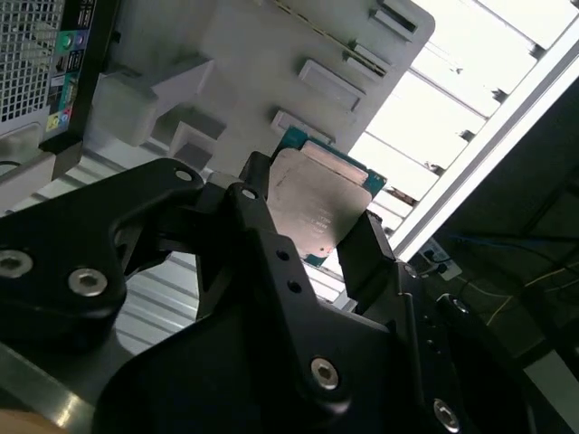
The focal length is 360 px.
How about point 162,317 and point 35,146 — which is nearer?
point 35,146

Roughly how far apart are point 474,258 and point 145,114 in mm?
1381

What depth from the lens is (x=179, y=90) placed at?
254 mm

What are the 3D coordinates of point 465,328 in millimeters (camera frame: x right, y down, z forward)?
(52, 34, 105)

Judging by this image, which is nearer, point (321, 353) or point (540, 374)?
point (321, 353)

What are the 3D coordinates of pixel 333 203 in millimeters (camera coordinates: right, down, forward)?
(19, -4, 149)

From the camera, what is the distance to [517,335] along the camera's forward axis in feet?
5.016

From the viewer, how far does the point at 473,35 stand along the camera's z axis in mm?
283

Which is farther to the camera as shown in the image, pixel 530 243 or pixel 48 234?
pixel 530 243

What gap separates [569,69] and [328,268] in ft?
0.926

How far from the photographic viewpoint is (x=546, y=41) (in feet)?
0.923

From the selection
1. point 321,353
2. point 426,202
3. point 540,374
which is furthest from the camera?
point 540,374

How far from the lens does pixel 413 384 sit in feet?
0.236

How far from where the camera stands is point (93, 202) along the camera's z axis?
8.0 cm

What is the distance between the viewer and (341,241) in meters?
0.159

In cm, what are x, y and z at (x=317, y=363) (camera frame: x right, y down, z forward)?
(0.5, 2.7, 6.5)

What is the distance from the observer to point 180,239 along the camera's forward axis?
0.104 m

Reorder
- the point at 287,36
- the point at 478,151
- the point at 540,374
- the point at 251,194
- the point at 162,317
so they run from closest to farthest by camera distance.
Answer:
the point at 251,194 → the point at 287,36 → the point at 478,151 → the point at 162,317 → the point at 540,374

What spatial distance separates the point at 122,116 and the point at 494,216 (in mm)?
1326

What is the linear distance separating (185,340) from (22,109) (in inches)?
10.77

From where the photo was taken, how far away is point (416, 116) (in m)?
0.316

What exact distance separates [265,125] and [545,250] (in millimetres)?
1360

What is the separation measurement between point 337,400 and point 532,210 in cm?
142.2
